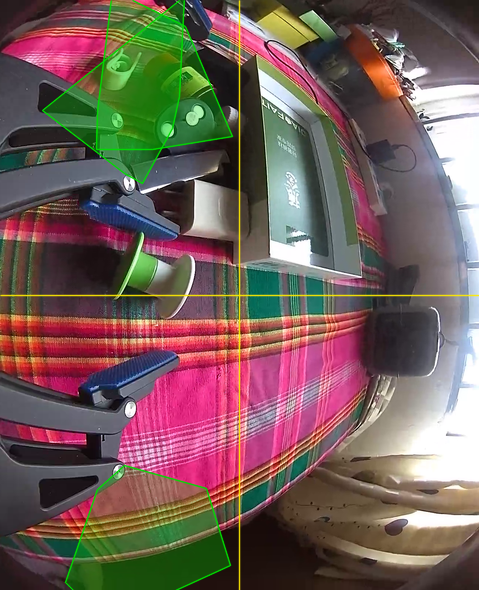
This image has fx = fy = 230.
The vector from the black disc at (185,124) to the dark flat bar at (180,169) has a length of 3.6 centimetres.
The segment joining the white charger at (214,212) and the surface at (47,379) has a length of 13.1 centimetres.
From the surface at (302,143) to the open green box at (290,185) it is 8.9 centimetres.
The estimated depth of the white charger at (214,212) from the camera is 12.6 centimetres.
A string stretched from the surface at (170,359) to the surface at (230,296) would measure 6.4 centimetres.
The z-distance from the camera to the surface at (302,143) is 22.9 centimetres.
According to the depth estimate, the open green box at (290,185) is 20.3 centimetres from the camera.
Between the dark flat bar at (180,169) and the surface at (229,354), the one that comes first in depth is the dark flat bar at (180,169).
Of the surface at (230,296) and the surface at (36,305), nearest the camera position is the surface at (36,305).
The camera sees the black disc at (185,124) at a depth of 11.5 centimetres.
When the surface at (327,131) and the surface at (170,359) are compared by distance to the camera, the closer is the surface at (170,359).
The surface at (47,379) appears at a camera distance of 8.0 centimetres.
